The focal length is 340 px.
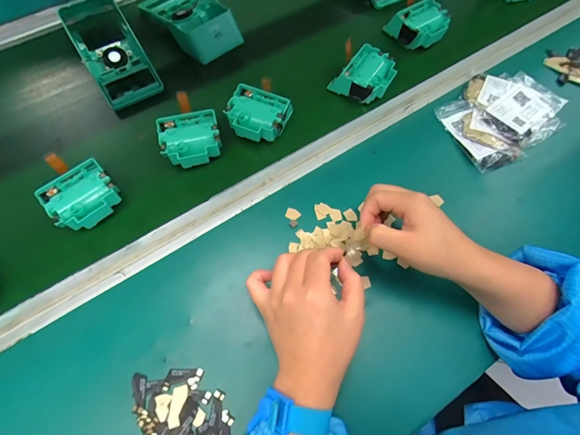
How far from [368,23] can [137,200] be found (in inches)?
18.85

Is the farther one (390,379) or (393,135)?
(393,135)

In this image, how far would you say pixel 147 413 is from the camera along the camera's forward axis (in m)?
0.333

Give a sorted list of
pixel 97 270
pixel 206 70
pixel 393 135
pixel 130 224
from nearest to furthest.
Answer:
pixel 97 270
pixel 130 224
pixel 393 135
pixel 206 70

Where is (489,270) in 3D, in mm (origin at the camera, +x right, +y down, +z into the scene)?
(192, 51, 327)

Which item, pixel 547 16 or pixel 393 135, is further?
pixel 547 16

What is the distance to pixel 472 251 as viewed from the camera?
1.082 ft

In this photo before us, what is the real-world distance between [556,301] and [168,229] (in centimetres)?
41.9

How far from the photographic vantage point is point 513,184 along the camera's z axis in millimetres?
461

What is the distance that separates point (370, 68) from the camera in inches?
18.92

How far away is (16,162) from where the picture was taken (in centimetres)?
46.9

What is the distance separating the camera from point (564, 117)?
0.506m

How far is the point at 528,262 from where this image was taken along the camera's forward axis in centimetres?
37.0

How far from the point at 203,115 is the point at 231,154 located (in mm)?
61

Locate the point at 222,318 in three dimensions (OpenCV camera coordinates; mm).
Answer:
(-75, 111, 375)

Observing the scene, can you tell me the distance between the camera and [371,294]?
400 mm

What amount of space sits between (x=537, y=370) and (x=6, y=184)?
2.161 feet

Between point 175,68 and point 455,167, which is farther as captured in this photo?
point 175,68

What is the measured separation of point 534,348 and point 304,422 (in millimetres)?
232

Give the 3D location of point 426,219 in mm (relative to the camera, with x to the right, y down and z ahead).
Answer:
(131, 2, 327)

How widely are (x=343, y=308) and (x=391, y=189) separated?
5.47 inches

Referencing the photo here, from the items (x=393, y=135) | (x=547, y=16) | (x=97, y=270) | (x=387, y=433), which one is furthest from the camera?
(x=547, y=16)

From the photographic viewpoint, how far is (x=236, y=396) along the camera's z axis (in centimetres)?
34.6
